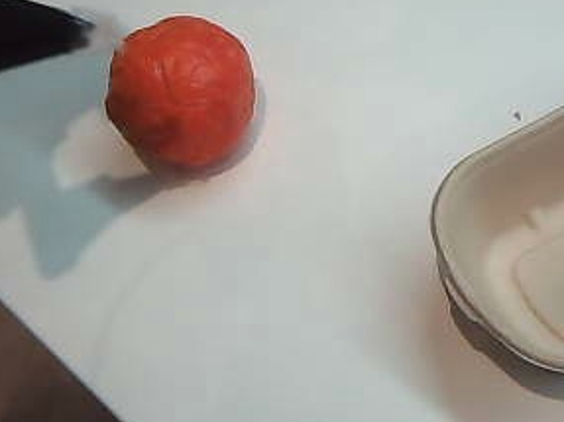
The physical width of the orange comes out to 7 centimeters.
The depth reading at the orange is 43 centimeters.
